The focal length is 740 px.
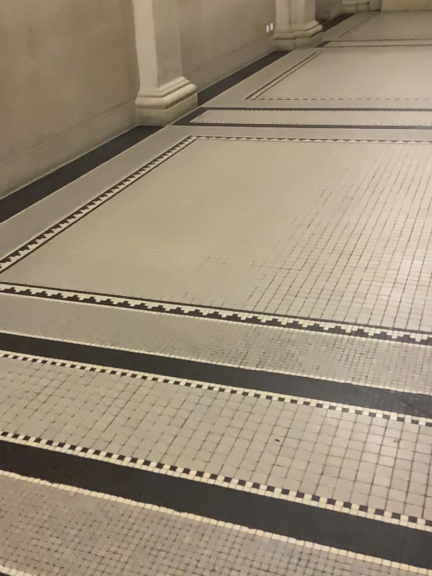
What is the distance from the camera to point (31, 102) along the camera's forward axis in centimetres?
466

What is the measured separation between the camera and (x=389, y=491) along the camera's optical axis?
1.93 metres

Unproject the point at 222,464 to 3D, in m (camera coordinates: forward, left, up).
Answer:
(2.07, -0.02, -0.49)

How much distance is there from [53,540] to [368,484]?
0.82m

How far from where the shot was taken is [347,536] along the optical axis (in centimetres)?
179

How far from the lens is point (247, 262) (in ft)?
11.0

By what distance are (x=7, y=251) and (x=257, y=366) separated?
5.44 ft

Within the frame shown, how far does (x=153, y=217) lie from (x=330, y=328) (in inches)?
61.0

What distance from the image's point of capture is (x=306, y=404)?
90.9 inches

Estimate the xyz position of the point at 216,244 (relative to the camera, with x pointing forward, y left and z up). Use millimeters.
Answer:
(3573, 1, 208)

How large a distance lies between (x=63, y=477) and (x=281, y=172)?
3.01 meters

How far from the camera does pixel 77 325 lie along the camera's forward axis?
2.88 metres

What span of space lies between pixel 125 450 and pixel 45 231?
2007mm

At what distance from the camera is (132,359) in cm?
262

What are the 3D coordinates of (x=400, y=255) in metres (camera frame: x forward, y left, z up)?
(3.35, -0.82, 0.15)

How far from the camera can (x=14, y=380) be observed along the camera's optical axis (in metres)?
2.52

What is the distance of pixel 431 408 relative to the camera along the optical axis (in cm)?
225
